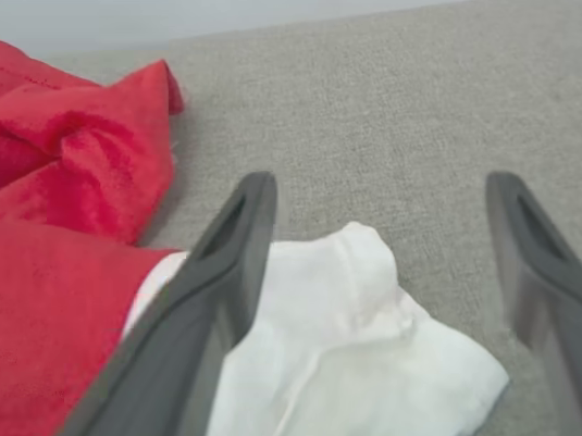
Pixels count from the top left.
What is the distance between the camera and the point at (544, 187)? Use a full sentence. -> The range from the camera to the point at (544, 187) is 22.2 centimeters.
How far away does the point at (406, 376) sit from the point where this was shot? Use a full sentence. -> The distance from the camera to the point at (406, 376) is 15.5 centimeters.
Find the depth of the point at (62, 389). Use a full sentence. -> Along the camera's viewing axis, the point at (62, 389) is 16.0 centimeters out.
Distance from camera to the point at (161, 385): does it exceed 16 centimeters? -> No.
